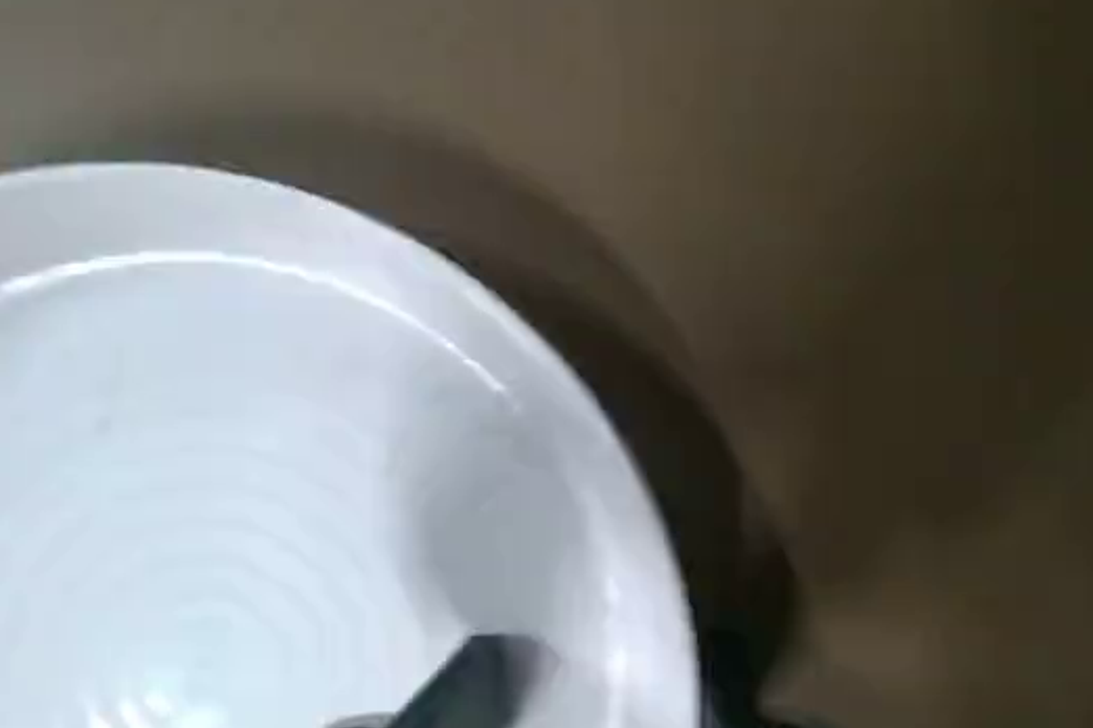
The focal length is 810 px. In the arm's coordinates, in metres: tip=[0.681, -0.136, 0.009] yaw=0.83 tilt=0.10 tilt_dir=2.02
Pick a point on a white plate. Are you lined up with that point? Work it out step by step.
White plate: at (281, 459)
Spot straight below the gripper: (605, 663)
Gap right in the image ≈ -0.059 m
Gap up in the image ≈ 0.041 m
Image right, in the arm's axes = (cos(yaw), sin(yaw)) = (cos(0.83), sin(0.83)) = (0.675, 0.738)
Image up, in the arm's axes = (-sin(yaw), cos(yaw)) = (-0.738, 0.675)
Move = gap right × image right + gap up × image up = -0.059 × (0.675, 0.738) + 0.041 × (-0.738, 0.675) = (-0.070, -0.016) m
Goal = tip + move = (0.681, -0.136) + (-0.070, -0.016) = (0.611, -0.152) m
Distance to move = √((-0.070)² + (-0.016)²) = 0.072 m
Lined up (within 0.02 m)? 0.072 ≥ 0.02, so no
